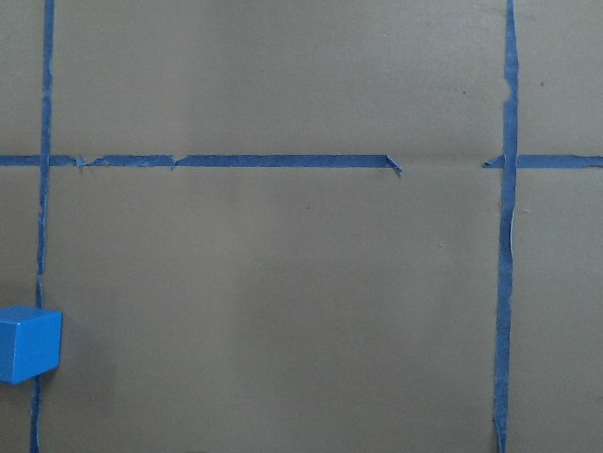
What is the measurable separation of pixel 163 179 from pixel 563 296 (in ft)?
1.081

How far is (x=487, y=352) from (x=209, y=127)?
0.933 ft

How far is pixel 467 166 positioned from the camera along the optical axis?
33.2cm

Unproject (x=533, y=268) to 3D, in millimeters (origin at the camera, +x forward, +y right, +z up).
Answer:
(322, 171, -32)

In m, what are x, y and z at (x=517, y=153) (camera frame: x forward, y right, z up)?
(0.325, 0.161, 0.054)

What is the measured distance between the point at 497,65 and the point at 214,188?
242 mm

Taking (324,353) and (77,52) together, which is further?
(77,52)

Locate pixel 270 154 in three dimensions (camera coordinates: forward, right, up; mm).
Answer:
(360, -26, 58)

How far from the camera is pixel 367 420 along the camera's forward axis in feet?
1.123

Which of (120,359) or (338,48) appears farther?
(120,359)

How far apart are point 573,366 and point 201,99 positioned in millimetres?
357

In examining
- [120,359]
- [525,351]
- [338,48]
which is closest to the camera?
[525,351]

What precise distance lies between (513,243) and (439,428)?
0.496 feet

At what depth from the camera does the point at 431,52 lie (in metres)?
0.338

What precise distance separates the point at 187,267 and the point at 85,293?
100 mm

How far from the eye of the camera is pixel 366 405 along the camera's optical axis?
0.343 m

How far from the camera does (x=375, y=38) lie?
1.134 feet

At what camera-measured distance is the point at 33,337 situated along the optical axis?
0.360m

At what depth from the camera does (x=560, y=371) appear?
318 millimetres

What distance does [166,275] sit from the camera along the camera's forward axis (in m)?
0.374

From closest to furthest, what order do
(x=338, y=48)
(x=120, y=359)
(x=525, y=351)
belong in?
(x=525, y=351)
(x=338, y=48)
(x=120, y=359)

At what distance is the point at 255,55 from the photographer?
1.192 ft

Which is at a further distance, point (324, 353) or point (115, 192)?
point (115, 192)
